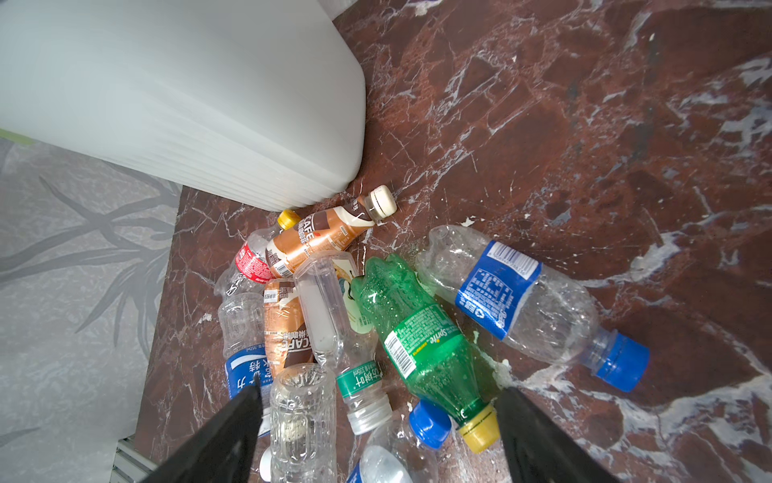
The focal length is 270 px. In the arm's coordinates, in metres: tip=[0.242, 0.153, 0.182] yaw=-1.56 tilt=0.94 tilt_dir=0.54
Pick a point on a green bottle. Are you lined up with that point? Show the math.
Green bottle: pixel (427, 347)
Spot straight below the gripper: (488, 359)
Gap right in the picture ~ -0.029 m
Gap up in the picture ~ 0.010 m
Picture right, in the arm's axes = (cos(yaw), sin(yaw)) = (cos(-1.56), sin(-1.56)) = (0.011, -1.000)
Picture up, in the arm's axes = (-sin(yaw), cos(yaw)) = (1.000, 0.011)
Move = gap right * picture right + gap up * picture up = -0.029 * (0.011, -1.000) + 0.010 * (1.000, 0.011) = (0.010, 0.029) m
Target = tip + move = (0.242, 0.153) + (0.010, 0.029) = (0.252, 0.182) m
Length of the move = sqrt(0.010**2 + 0.029**2) = 0.031 m
Lined up (within 0.02 m)? 0.031 >= 0.02, so no
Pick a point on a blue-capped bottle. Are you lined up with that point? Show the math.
Blue-capped bottle: pixel (518, 297)
Spot straight below the gripper: (488, 359)
Gap right in the picture ~ 0.034 m
Gap up in the picture ~ 0.044 m
Picture right, in the arm's axes = (cos(yaw), sin(yaw)) = (cos(-1.56), sin(-1.56)) = (0.011, -1.000)
Picture up, in the arm's axes = (-sin(yaw), cos(yaw)) = (1.000, 0.011)
Move = gap right * picture right + gap up * picture up = 0.034 * (0.011, -1.000) + 0.044 * (1.000, 0.011) = (0.044, -0.034) m
Target = tip + move = (0.242, 0.153) + (0.044, -0.034) = (0.286, 0.119) m
Length of the move = sqrt(0.044**2 + (-0.034)**2) = 0.056 m
Lined up (within 0.02 m)? 0.056 >= 0.02, so no
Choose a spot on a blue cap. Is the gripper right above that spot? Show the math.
Blue cap: pixel (430, 421)
Spot straight below the gripper: (488, 359)
Gap right in the picture ~ -0.038 m
Gap up in the picture ~ -0.040 m
Picture right, in the arm's axes = (cos(yaw), sin(yaw)) = (cos(-1.56), sin(-1.56)) = (0.011, -1.000)
Picture up, in the arm's axes = (-sin(yaw), cos(yaw)) = (1.000, 0.011)
Move = gap right * picture right + gap up * picture up = -0.038 * (0.011, -1.000) + (-0.040) * (1.000, 0.011) = (-0.040, 0.038) m
Target = tip + move = (0.242, 0.153) + (-0.040, 0.038) = (0.202, 0.191) m
Length of the move = sqrt((-0.040)**2 + 0.038**2) = 0.055 m
Lined up (within 0.02 m)? 0.055 >= 0.02, so no
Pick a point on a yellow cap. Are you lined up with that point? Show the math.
Yellow cap: pixel (481, 433)
Spot straight below the gripper: (488, 359)
Gap right in the picture ~ 0.000 m
Gap up in the picture ~ -0.041 m
Picture right, in the arm's axes = (cos(yaw), sin(yaw)) = (cos(-1.56), sin(-1.56)) = (0.011, -1.000)
Picture up, in the arm's axes = (-sin(yaw), cos(yaw)) = (1.000, 0.011)
Move = gap right * picture right + gap up * picture up = 0.000 * (0.011, -1.000) + (-0.041) * (1.000, 0.011) = (-0.041, 0.000) m
Target = tip + move = (0.242, 0.153) + (-0.041, 0.000) = (0.201, 0.153) m
Length of the move = sqrt((-0.041)**2 + 0.000**2) = 0.041 m
Lined up (within 0.02 m)? 0.041 >= 0.02, so no
